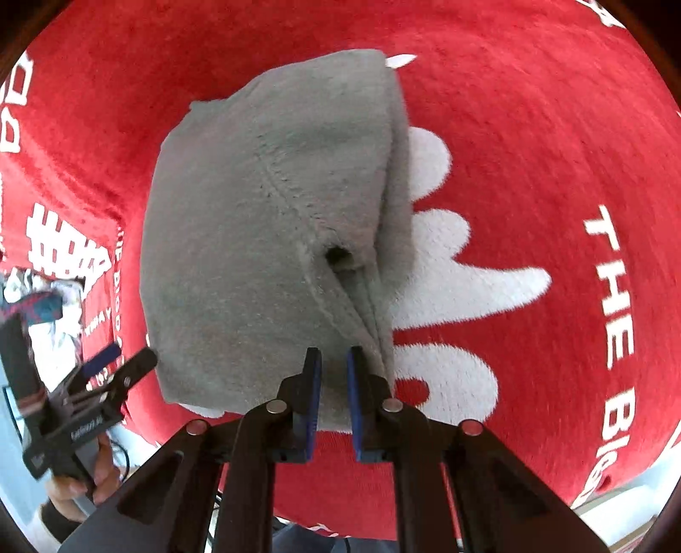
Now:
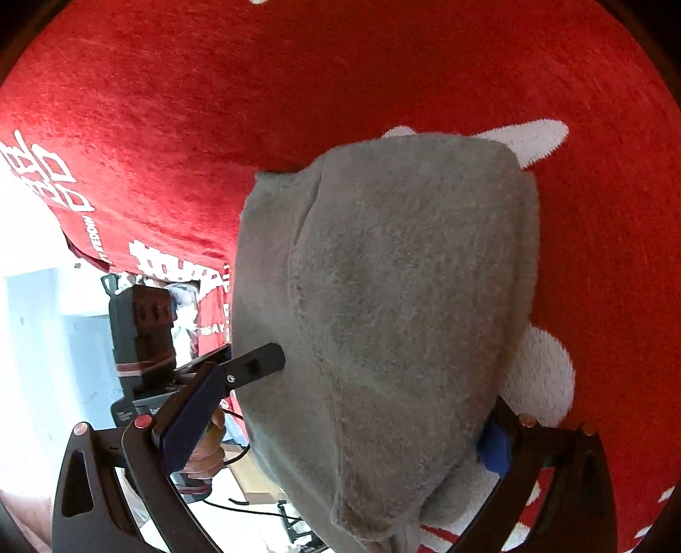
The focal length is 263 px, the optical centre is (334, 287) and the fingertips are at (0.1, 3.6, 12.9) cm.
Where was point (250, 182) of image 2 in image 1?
[182, 112]
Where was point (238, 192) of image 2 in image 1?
[164, 126]
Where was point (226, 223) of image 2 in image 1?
[139, 169]
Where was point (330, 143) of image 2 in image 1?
[267, 66]
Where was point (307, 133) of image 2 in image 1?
[247, 59]
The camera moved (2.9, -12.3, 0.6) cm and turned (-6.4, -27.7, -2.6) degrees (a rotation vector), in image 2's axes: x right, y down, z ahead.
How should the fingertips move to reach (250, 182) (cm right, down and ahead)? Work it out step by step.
Match in image 1: (182, 112)
Lens distortion: too large to triangulate
Depth ≈ 23.0 cm
Right of the camera ≈ -8.1 cm
Down from the camera ≈ -10.1 cm
From the fingertips = (right, down, depth) - fingertips = (-8.1, -10.1, 23.0) - (0.1, 3.6, 12.9) = (-8.2, -13.7, 10.1) cm
Between the fingers? no
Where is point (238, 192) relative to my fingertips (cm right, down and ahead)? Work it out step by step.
Match in image 1: (164, 126)
Lens distortion: too large to triangulate
Depth ≈ 24.5 cm
Right of the camera ≈ -9.9 cm
Down from the camera ≈ -9.8 cm
From the fingertips = (right, down, depth) - fingertips = (-9.9, -9.8, 24.5) - (0.1, 3.6, 12.9) = (-10.0, -13.4, 11.6) cm
Between the fingers? no
